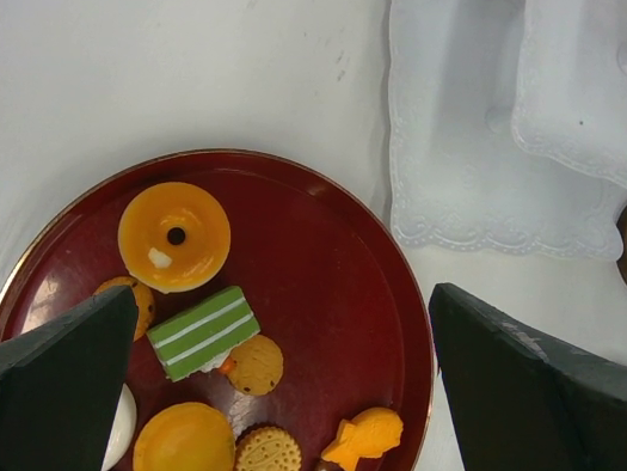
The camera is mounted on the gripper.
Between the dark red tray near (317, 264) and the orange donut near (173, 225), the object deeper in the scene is the dark red tray.
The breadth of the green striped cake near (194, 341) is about 40 mm.
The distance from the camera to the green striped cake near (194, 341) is 324 mm.
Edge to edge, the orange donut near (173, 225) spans 69 mm.
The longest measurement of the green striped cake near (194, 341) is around 64 mm.
